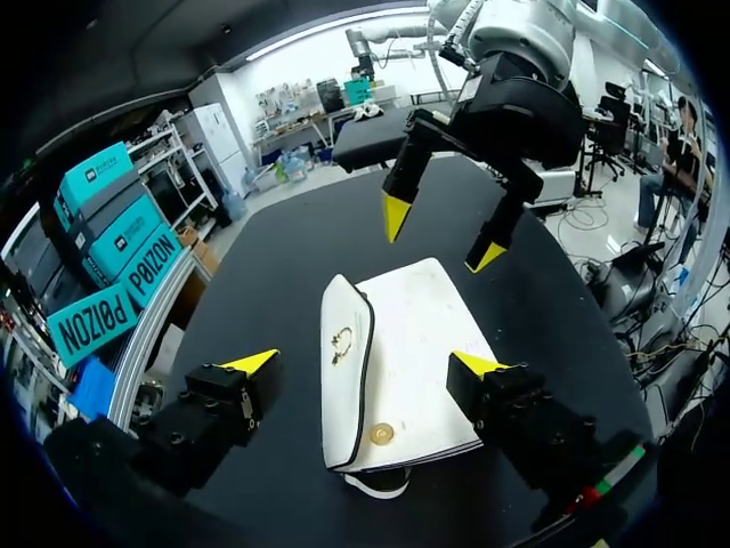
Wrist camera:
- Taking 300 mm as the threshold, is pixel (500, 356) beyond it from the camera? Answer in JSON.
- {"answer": false}
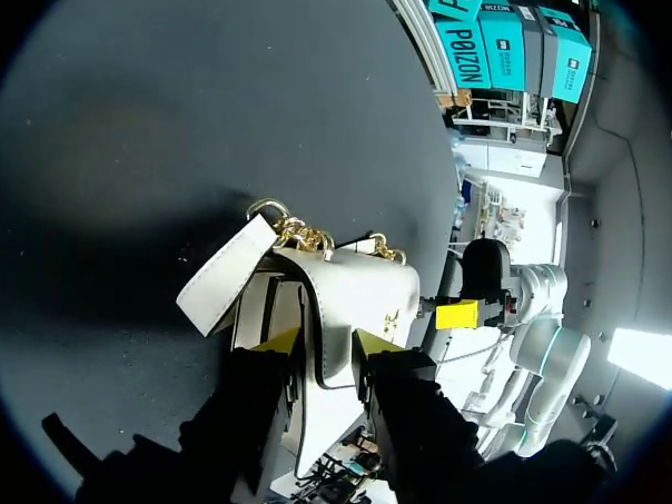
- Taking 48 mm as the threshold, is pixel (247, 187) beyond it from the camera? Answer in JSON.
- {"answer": true}
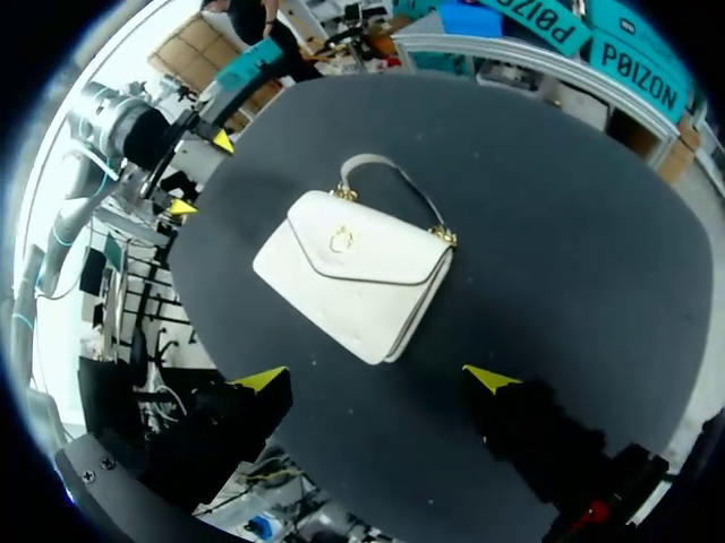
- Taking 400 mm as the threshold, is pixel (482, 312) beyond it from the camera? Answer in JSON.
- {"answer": false}
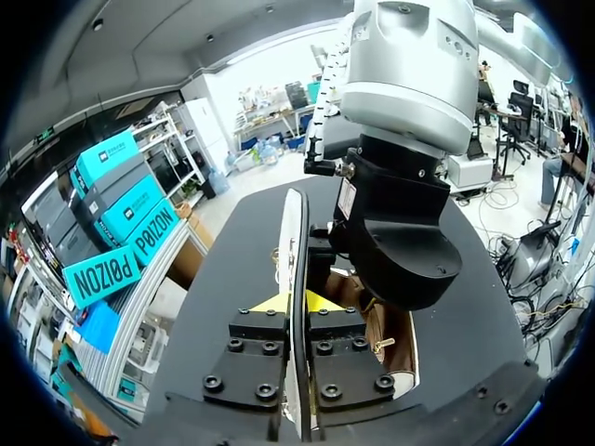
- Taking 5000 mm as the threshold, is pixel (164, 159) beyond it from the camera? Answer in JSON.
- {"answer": false}
